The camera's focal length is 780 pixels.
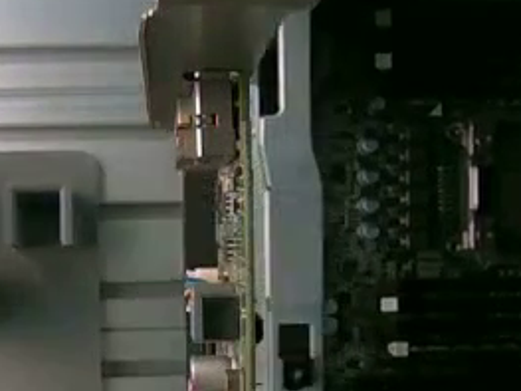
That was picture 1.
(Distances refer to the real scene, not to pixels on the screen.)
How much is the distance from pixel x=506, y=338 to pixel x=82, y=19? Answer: 264 millimetres
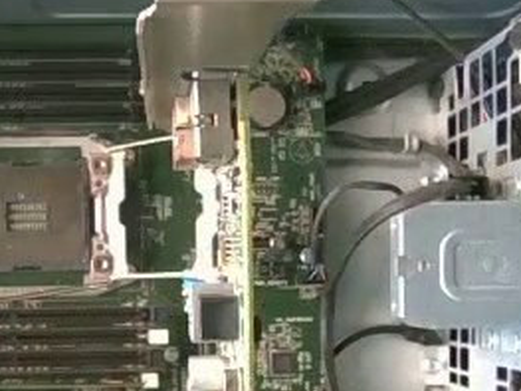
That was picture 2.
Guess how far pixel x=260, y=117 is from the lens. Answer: 381 millimetres
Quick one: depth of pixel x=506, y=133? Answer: 346 millimetres
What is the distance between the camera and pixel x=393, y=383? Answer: 393 millimetres
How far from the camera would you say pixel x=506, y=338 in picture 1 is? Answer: 393 millimetres
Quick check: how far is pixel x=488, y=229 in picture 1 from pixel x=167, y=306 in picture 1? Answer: 162 millimetres
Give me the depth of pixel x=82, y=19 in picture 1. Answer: 403 millimetres
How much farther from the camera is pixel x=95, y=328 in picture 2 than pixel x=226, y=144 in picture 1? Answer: 217 millimetres
